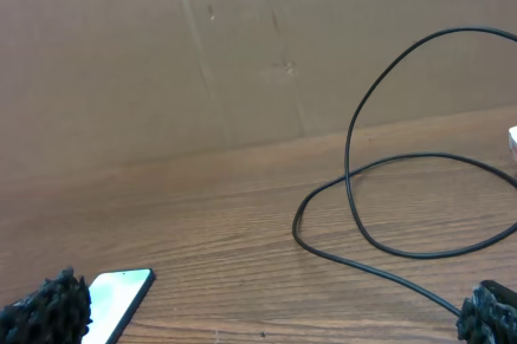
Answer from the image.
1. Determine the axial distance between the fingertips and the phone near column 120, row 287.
239 mm.
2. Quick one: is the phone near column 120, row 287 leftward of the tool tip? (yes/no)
Yes.
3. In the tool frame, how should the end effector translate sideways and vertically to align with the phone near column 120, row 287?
178 mm to the left, then 223 mm down.
